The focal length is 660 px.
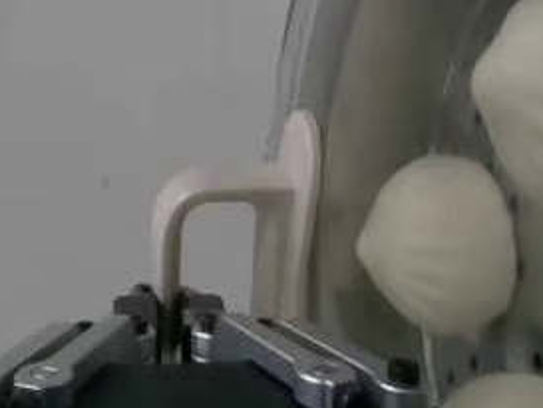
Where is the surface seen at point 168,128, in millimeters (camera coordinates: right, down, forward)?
(-80, -58, 496)

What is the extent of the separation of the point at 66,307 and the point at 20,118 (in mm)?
160

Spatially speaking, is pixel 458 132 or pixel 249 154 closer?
pixel 458 132

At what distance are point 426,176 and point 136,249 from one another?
28.4cm

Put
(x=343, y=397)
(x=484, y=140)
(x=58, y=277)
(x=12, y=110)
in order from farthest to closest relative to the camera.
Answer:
(x=58, y=277) → (x=12, y=110) → (x=484, y=140) → (x=343, y=397)

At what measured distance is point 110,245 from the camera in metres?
0.515

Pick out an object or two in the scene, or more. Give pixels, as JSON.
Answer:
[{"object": "round clear glass lid", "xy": [384, 74]}]

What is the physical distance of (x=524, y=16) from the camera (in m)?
0.199

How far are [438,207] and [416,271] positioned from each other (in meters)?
0.028

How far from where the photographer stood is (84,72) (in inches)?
18.51

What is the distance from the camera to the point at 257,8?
0.483 metres

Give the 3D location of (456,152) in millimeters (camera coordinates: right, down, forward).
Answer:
(84, -25, 330)

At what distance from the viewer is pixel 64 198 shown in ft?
1.625

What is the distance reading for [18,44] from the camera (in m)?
0.454

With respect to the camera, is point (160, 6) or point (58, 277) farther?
point (58, 277)

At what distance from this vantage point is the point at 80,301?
52.4 cm

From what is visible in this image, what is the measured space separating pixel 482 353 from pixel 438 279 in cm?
4.9

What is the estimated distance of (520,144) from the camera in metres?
0.206
